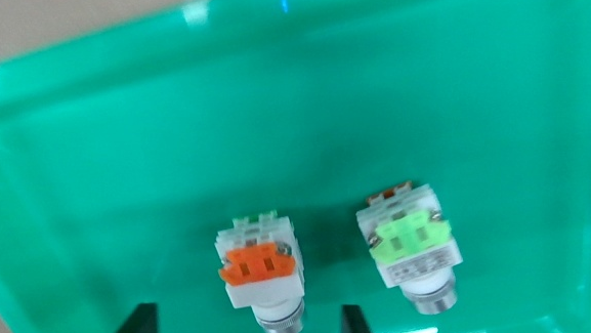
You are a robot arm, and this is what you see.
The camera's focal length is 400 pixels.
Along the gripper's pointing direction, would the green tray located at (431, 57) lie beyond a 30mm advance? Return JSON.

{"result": false}

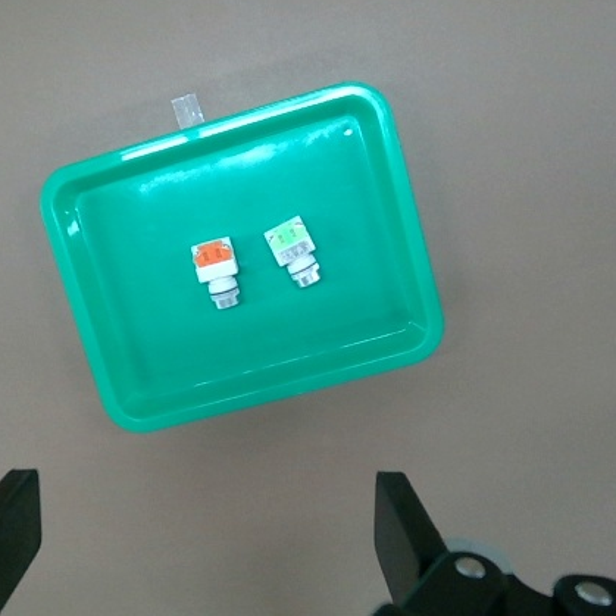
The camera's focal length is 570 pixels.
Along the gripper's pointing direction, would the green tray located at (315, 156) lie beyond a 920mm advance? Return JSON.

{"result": false}

